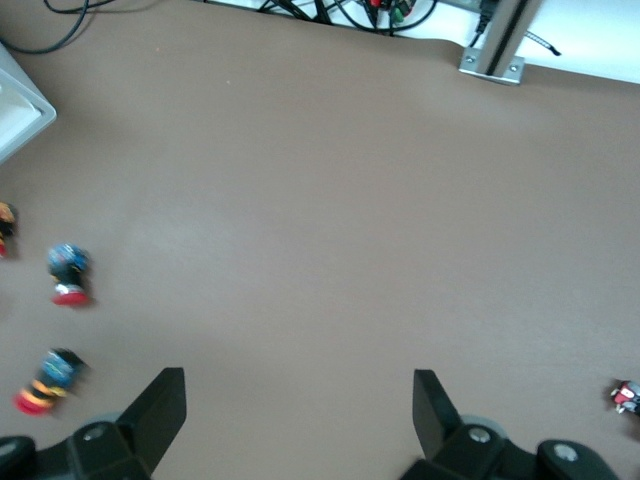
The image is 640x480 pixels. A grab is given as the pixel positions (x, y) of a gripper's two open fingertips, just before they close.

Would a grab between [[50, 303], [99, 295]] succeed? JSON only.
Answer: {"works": true}

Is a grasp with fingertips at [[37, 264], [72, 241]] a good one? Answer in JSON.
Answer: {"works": false, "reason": "slips"}

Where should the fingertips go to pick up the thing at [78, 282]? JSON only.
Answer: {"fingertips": [[50, 278], [94, 272]]}

